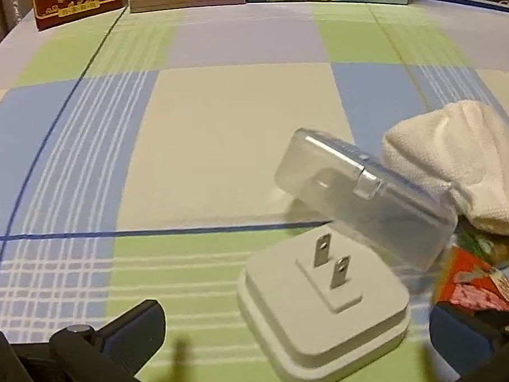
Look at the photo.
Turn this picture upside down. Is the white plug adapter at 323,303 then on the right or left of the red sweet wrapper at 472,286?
right
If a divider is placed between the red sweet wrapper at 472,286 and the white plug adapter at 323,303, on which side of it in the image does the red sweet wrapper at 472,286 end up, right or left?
right
